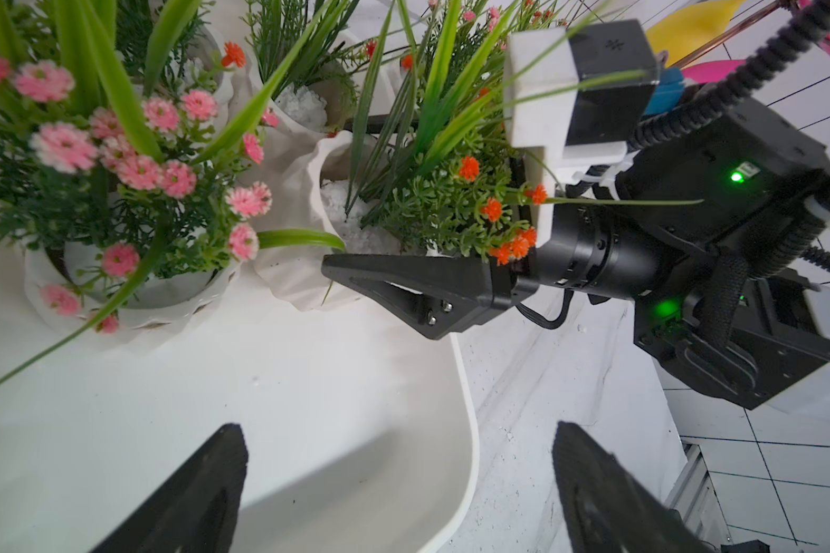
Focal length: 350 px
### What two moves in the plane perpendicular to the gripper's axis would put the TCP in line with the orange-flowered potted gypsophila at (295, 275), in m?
left: 0.055; down: 0.025

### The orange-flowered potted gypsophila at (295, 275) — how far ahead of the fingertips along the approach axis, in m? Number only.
0.115

